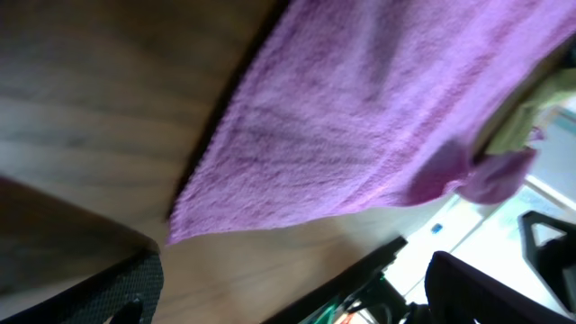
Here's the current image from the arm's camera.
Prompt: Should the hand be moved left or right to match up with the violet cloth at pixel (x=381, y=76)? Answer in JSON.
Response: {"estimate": "right"}

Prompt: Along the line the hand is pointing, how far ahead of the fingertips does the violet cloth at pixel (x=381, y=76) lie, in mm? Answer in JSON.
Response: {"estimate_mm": 44}

